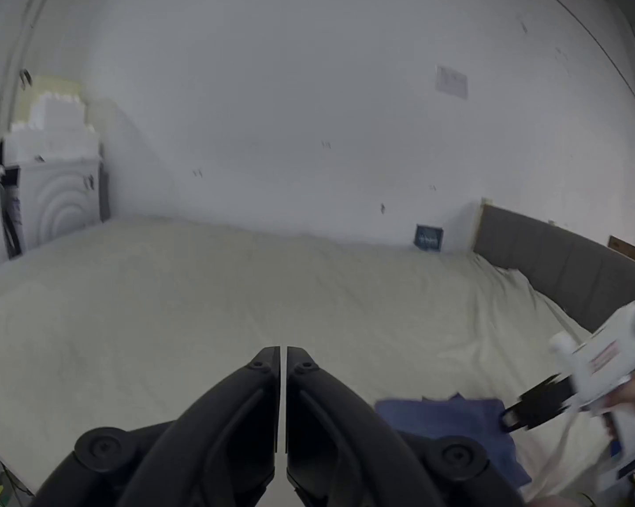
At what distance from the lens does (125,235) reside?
794 millimetres

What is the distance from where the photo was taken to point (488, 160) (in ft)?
3.97

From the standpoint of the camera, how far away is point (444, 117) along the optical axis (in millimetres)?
1125

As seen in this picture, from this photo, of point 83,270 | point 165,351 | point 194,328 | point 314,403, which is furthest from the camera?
point 83,270

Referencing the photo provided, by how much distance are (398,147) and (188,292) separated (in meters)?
1.15

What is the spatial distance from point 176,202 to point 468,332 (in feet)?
4.51

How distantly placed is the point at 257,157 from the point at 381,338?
100.7 cm

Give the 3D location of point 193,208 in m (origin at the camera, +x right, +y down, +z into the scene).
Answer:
(-0.650, -0.235, 1.190)

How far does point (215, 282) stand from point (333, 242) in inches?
24.86

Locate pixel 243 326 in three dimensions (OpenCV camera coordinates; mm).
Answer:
(-143, 145, 464)

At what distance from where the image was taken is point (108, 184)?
3.585ft

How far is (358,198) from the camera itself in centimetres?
124.0

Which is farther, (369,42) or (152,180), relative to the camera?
(152,180)

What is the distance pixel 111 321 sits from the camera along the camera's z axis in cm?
36.5

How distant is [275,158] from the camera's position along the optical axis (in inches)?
45.25

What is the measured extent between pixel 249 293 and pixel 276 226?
0.71m

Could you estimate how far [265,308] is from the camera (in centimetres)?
53.6

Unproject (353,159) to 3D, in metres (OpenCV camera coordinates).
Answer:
(0.184, -0.460, 1.177)

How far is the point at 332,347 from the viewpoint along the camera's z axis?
1.487 ft

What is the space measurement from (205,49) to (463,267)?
166.0 cm

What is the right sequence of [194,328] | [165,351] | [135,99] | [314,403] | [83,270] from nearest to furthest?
1. [314,403]
2. [165,351]
3. [194,328]
4. [83,270]
5. [135,99]

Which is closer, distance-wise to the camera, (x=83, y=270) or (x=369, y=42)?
(x=83, y=270)

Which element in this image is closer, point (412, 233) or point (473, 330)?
point (473, 330)
